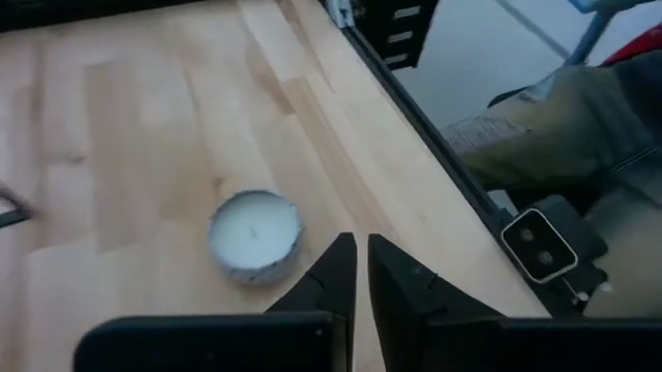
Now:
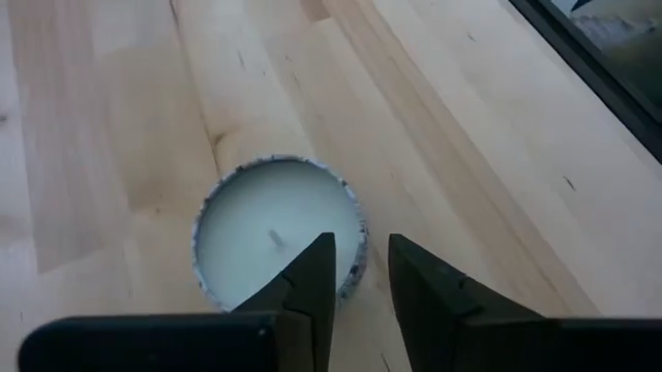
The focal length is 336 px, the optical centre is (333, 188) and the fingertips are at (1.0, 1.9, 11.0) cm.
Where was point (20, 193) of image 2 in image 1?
[85, 206]
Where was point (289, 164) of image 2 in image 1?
[262, 194]
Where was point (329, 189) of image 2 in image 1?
[283, 207]
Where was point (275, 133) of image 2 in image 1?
[255, 179]
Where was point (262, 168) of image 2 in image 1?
[247, 195]
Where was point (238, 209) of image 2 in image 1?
[234, 215]
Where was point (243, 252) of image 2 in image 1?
[236, 238]
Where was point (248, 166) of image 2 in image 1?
[241, 193]
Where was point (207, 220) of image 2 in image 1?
[218, 220]
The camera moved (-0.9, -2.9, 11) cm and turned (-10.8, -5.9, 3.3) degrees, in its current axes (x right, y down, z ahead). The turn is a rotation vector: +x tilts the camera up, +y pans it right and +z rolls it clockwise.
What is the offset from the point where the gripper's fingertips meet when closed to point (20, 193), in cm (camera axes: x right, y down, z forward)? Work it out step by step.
Same point in image 1: (85, 206)
Lens distortion: small
Without the rotation = (85, 206) rotated by (10.8, 5.9, -3.3) degrees = (134, 156)
Shift in x = 134 - 20 = 114 px
Pixels from centre = 134 - 333 = -199 px
Depth = (focal length * move right - pixels from centre * move ahead) / shift = (336 * (-0.9) - (-199) * 11) / 114 = (-302.4 - (-2189)) / 114 = 1886.6 / 114 = 16.5 cm
Right of the camera ~ -15.6 cm
Down from the camera ~ 0.3 cm
From the fingertips = (right, down, depth) - fingertips = (-15.6, 0.3, 16.5) - (1.0, 1.9, 11.0) = (-16.6, -1.6, 5.5) cm
Between the fingers? no
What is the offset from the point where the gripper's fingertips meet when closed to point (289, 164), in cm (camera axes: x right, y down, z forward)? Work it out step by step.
Same point in image 1: (262, 194)
Lens distortion: small
Without the rotation = (262, 194) rotated by (10.8, 5.9, -3.3) degrees = (296, 134)
Shift in y = 134 - 164 = -30 px
Pixels from centre = 134 - 188 = -54 px
Depth = (focal length * move down - pixels from centre * move ahead) / shift = (336 * (-2.9) - (-54) * 11) / (-30) = (-974.4 - (-594)) / (-30) = -380.4 / (-30) = 12.7 cm
Right of the camera = (x - centre x) * depth / focal length = (289 - 333) * 12.7 / 336 = -1.7 cm
Down from the camera = (y - centre y) * depth / focal length = (164 - 188) * 12.7 / 336 = -0.9 cm
From the fingertips = (right, down, depth) - fingertips = (-1.7, -0.9, 12.7) - (1.0, 1.9, 11.0) = (-2.7, -2.8, 1.7) cm
Between the fingers? no
